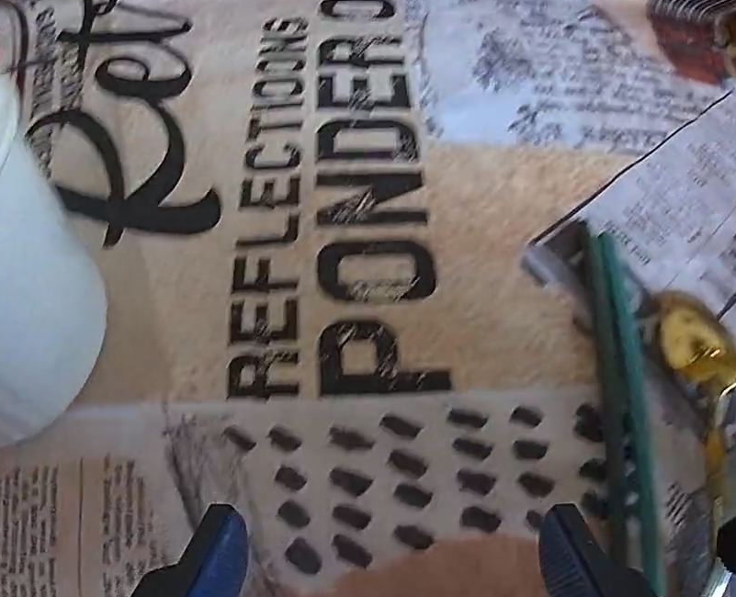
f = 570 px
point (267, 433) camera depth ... 6.4 inches
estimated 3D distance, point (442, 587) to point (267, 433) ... 2.7 inches
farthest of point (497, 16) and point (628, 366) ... point (497, 16)
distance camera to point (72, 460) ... 6.2 inches
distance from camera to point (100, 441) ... 6.3 inches
